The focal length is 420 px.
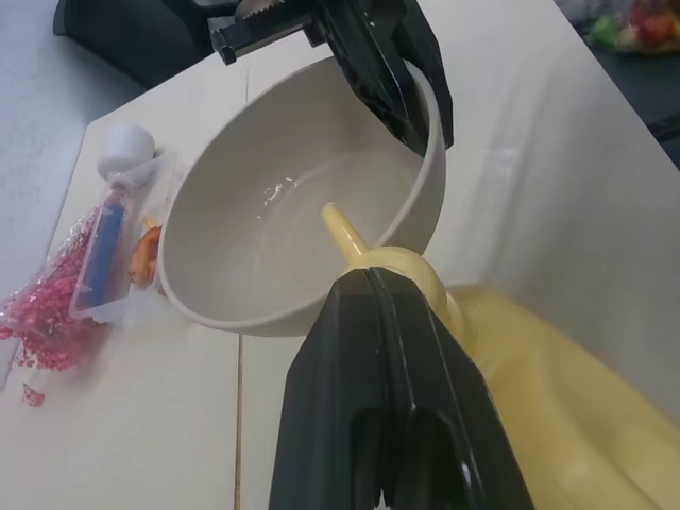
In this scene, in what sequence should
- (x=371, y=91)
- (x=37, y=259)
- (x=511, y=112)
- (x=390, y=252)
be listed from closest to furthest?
(x=390, y=252), (x=371, y=91), (x=511, y=112), (x=37, y=259)

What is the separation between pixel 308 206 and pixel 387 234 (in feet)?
0.29

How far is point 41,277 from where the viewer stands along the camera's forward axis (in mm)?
494

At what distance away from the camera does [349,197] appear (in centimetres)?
20.1

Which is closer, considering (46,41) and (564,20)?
(564,20)

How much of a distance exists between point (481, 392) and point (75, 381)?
550 mm

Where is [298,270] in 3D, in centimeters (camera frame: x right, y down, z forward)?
(-1.9, 0.6, 19.2)

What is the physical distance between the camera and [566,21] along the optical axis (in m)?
0.42

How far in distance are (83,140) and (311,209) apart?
77.0 cm

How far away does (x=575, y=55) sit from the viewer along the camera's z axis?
0.40 meters

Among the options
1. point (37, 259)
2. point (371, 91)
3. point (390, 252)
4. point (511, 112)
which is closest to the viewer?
point (390, 252)

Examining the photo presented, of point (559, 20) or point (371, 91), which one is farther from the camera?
point (559, 20)

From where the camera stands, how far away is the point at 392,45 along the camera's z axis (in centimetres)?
15.2

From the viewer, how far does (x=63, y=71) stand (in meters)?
0.79

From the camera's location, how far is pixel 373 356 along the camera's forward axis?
0.209ft

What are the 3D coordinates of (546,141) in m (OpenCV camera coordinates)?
(0.177, -0.099, 0.356)

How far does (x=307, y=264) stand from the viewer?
19.1 cm

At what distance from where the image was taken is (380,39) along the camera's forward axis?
0.15 metres

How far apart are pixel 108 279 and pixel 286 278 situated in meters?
0.39

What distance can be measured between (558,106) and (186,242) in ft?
1.13

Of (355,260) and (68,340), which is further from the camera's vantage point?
(68,340)

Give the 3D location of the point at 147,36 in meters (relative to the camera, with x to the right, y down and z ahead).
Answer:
(-0.416, -0.477, 0.897)
